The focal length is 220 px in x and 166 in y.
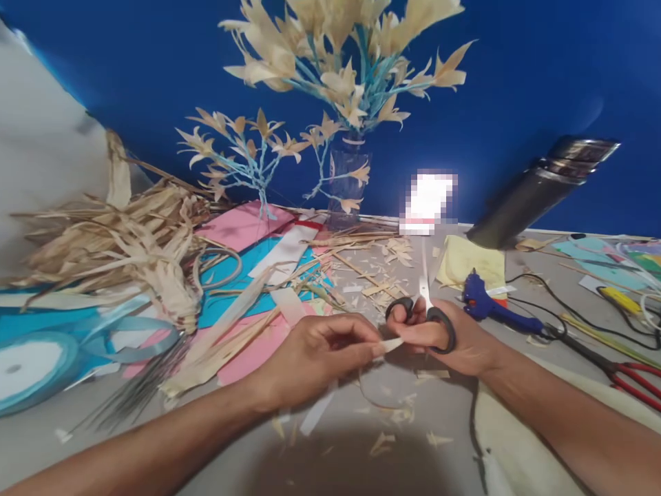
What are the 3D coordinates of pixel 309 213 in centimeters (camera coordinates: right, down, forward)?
(-4.3, -9.9, 47.1)

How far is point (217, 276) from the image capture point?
1.152ft

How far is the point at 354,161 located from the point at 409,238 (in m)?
0.223

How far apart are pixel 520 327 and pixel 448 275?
0.456 feet

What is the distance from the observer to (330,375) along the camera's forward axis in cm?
17.8

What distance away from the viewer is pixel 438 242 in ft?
1.414

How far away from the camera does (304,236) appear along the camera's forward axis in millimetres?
417

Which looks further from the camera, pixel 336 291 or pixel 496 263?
pixel 496 263

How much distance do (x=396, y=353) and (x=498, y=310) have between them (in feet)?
0.588

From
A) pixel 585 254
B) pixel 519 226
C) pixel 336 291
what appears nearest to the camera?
pixel 336 291

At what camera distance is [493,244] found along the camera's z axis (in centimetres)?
42.1

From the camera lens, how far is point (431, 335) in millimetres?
185

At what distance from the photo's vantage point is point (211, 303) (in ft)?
1.046

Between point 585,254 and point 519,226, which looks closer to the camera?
point 519,226

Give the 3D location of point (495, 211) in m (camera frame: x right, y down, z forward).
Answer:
(0.312, -0.093, 0.372)

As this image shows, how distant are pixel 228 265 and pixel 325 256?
0.152 metres

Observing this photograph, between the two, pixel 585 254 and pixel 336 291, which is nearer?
pixel 336 291

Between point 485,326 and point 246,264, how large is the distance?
39.5 cm

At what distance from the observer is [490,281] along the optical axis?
0.357 m

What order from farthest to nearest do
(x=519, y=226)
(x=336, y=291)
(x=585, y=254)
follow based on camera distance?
1. (x=585, y=254)
2. (x=519, y=226)
3. (x=336, y=291)

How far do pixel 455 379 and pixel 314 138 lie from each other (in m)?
0.468

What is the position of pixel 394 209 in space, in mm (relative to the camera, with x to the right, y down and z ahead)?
(131, -105, 432)

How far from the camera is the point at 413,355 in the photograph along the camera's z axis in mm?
268
